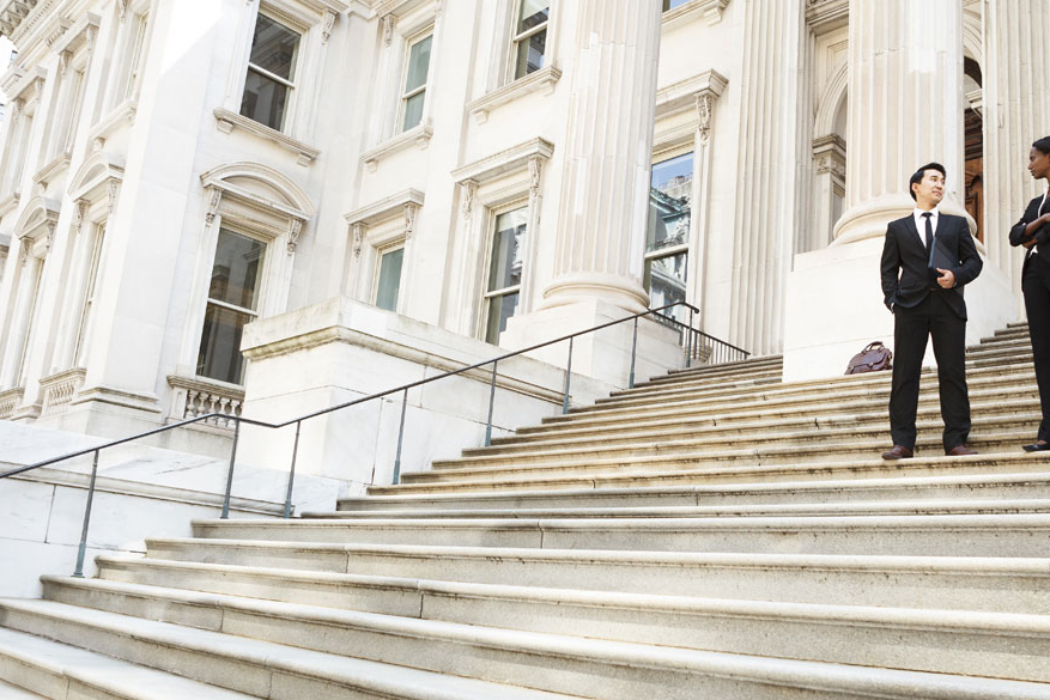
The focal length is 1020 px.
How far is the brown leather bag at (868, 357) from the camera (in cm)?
863.3
